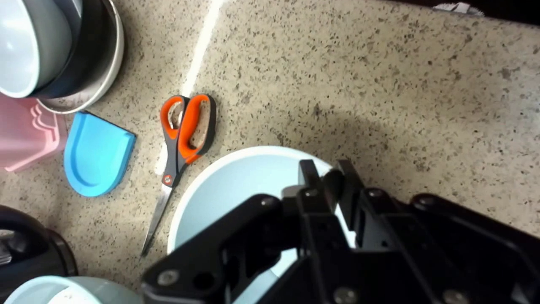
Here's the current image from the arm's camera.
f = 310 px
Prompt: What depth would a depth sensor at the camera report for the point at x=193, y=240? [metres]
Response: 0.099

Prompt: What's the depth of the point at x=450, y=167 in this frame? [metres]
Response: 0.263

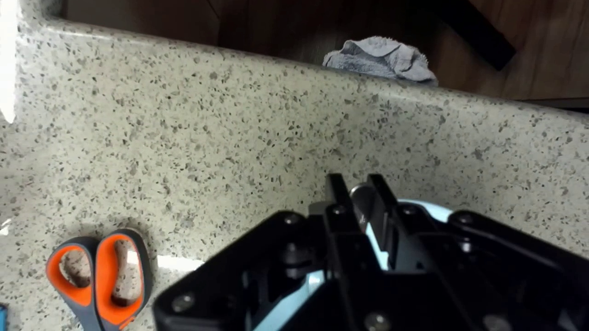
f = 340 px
Prompt: What depth would a depth sensor at the camera report for the point at x=318, y=62? [metres]
Response: 1.085

Prompt: What's the depth of the point at x=201, y=297 in this frame? [metres]
Response: 0.085

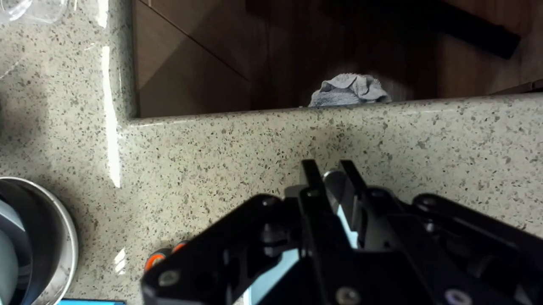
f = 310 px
Prompt: What depth would a depth sensor at the camera report for the point at x=484, y=292? [metres]
Response: 0.072

Prompt: What's the depth of the point at x=158, y=56 in this frame? [metres]
Response: 0.501

